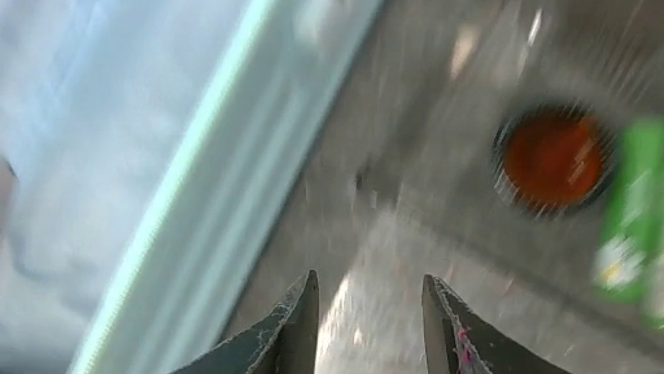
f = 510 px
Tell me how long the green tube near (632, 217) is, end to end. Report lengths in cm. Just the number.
7.0

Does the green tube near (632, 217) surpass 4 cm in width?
No

